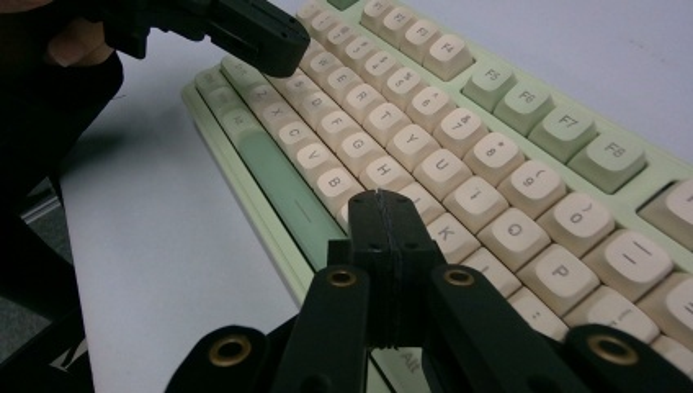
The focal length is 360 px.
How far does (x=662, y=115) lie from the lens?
6.78 inches

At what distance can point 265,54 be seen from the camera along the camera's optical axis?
0.514 ft

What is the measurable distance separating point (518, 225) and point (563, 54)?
0.461 ft

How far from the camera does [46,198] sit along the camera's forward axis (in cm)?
111.8

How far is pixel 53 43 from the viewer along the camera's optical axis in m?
0.167

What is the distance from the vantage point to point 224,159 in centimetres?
18.3

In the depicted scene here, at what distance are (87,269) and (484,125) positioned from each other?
0.697ft

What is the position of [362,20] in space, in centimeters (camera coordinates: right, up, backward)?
(1.0, 10.4, -21.1)

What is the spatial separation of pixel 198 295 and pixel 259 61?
112 millimetres

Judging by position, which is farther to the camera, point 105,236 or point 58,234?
point 58,234

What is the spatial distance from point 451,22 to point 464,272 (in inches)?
8.88

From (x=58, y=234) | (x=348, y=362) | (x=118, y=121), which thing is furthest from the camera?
(x=58, y=234)

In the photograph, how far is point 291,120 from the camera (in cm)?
17.8

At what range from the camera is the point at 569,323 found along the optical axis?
0.109m

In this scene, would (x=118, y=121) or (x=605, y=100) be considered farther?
(x=118, y=121)

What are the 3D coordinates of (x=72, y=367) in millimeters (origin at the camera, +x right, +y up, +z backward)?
(-207, -130, -267)

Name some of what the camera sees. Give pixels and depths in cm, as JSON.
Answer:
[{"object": "space bar", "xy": [281, 184], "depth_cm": 16.0}]

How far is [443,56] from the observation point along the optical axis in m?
0.171
